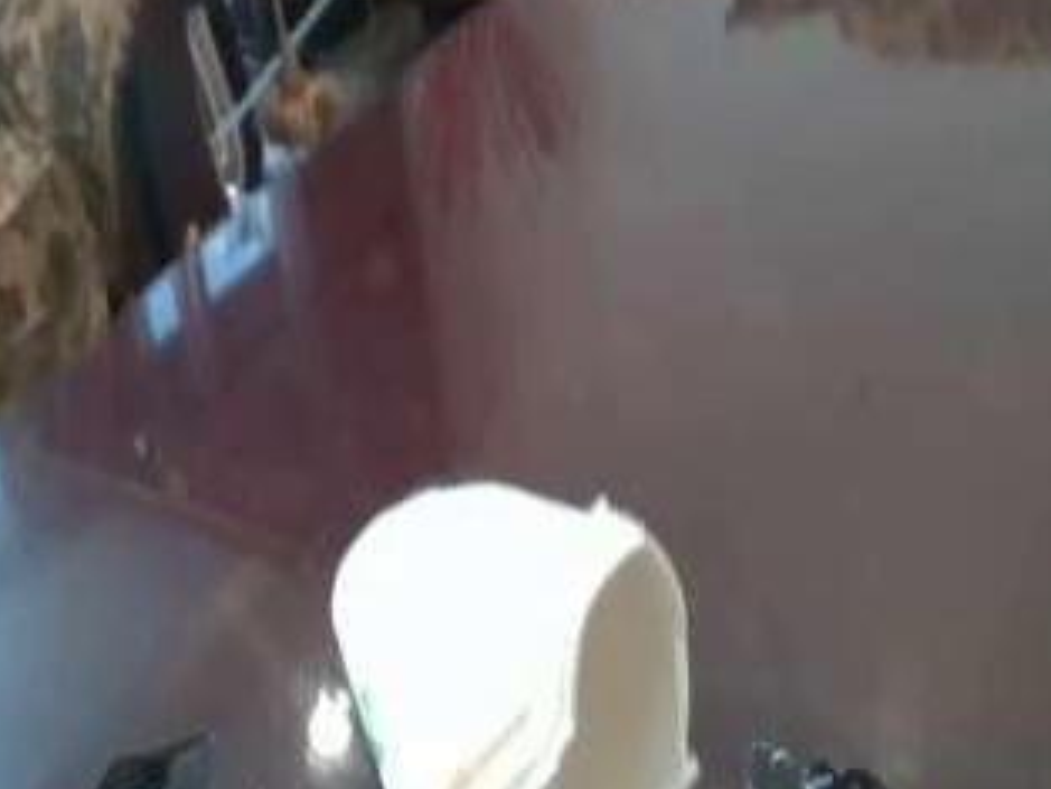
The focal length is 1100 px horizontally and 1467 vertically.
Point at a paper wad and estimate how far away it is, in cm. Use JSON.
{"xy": [515, 679], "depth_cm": 22.9}
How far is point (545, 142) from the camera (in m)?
0.615
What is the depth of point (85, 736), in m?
0.352
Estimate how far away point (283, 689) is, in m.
0.349
